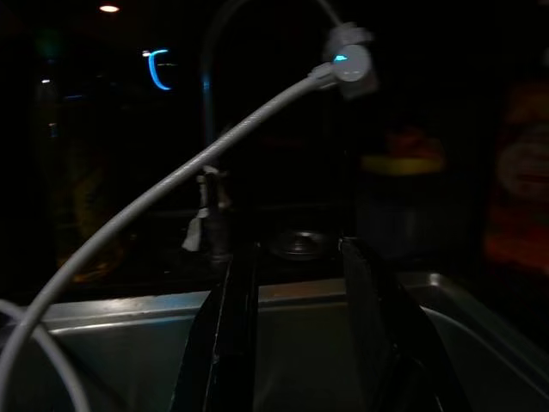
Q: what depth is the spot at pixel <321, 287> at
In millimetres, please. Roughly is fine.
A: 391 millimetres, roughly.
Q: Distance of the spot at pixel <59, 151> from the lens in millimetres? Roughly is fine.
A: Looks like 340 millimetres.
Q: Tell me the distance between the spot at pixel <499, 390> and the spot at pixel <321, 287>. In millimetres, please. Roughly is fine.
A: They're about 181 millimetres apart.
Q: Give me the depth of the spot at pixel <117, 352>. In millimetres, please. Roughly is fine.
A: About 356 millimetres.
